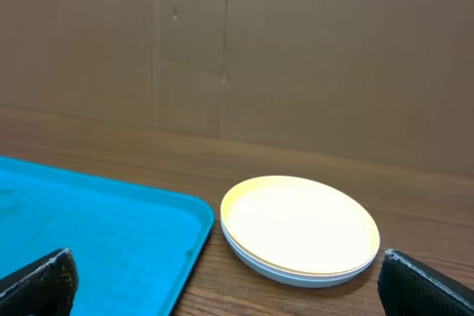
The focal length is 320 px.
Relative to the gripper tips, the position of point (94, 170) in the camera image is higher.
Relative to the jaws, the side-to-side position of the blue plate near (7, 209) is 0.283m left.
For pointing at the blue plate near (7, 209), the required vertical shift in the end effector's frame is down.
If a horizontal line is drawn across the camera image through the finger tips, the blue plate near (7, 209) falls above it.
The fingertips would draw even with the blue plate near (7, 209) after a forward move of 0.261m.
